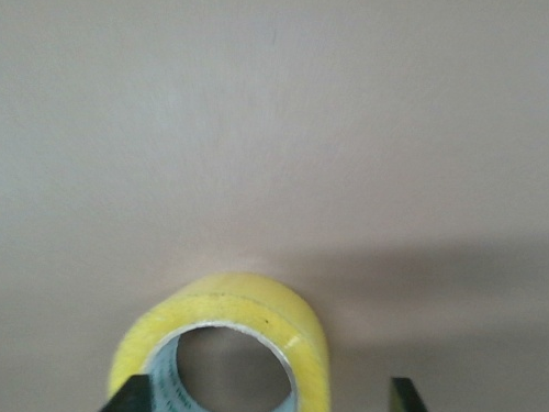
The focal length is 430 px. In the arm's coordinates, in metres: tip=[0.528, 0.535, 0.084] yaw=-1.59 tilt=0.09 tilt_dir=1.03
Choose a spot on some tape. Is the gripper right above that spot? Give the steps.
Tape: pixel (293, 338)
Where the gripper would land: (285, 358)
Gap right in the picture ≈ 0.004 m
Gap up in the picture ≈ 0.009 m
Picture right, in the arm's axes = (cos(yaw), sin(yaw)) = (cos(-1.59), sin(-1.59)) = (-0.019, -1.000)
Picture up, in the arm's axes = (-sin(yaw), cos(yaw)) = (1.000, -0.019)
Move = gap right × picture right + gap up × picture up = 0.004 × (-0.019, -1.000) + 0.009 × (1.000, -0.019) = (0.009, -0.004) m
New position = tip + move = (0.528, 0.535) + (0.009, -0.004) = (0.537, 0.531) m
Length of the move = √(0.009² + (-0.004)²) = 0.010 m
Lined up (within 0.02 m)? 0.010 < 0.02, so yes
